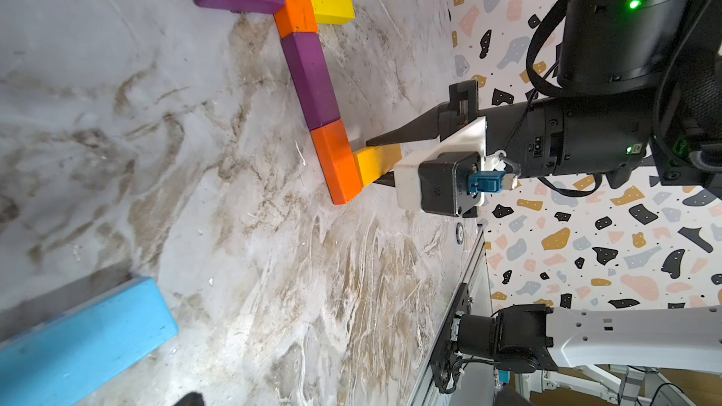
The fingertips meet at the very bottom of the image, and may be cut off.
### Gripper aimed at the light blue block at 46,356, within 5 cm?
no

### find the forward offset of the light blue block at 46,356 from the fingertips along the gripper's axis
11 mm

